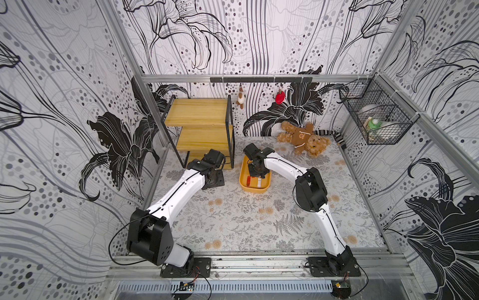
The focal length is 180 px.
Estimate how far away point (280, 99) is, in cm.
96.6
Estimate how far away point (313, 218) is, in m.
0.648
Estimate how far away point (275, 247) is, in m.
0.805
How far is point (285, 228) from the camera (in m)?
0.855
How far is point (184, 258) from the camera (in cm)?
63.2
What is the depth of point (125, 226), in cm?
40.9
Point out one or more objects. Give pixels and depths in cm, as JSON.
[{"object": "red hanging strawberry toy", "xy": [279, 97], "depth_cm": 96.1}, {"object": "brown teddy bear", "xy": [303, 138], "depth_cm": 111.7}, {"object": "striped plush tail", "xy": [338, 137], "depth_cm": 122.7}, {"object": "small hanging plush toy", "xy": [240, 100], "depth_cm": 96.0}]
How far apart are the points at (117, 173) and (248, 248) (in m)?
0.664
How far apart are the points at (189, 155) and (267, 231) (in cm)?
63.7
